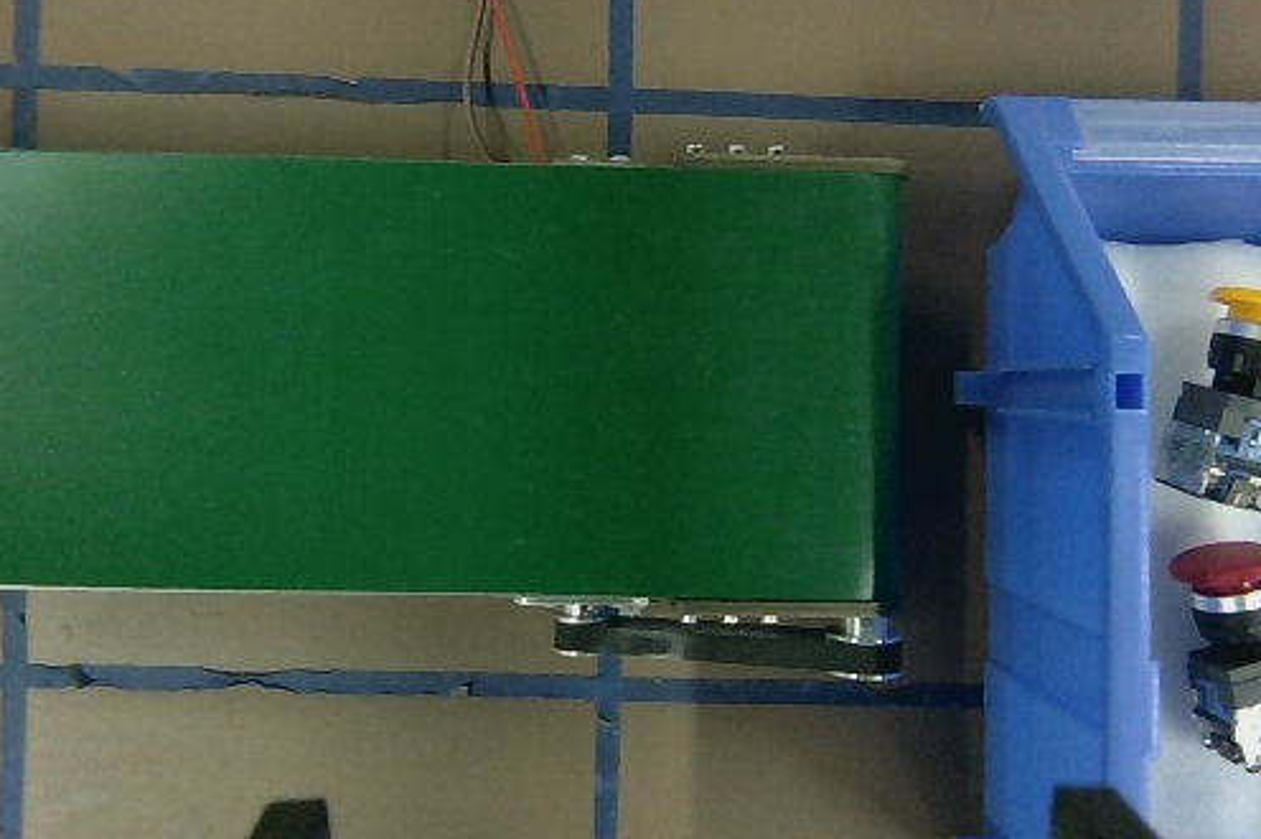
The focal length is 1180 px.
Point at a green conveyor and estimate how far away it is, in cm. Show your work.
Position in the image: (336, 367)
Opposite edges: (337, 590), (341, 161)
Span in pixels = √((341 − 337)² + (590 − 161)²) = 429 px
True span ≈ 14.7 cm
Depth = focal length × true span / span in pixels = 1180 × 14.7 / 429 = 40.4 cm
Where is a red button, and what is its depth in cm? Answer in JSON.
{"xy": [1249, 644], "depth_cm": 43.6}
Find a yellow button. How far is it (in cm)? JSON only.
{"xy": [1259, 387], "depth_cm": 42.8}
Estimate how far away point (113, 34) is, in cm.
47.2
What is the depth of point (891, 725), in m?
0.49
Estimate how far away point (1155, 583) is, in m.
0.46
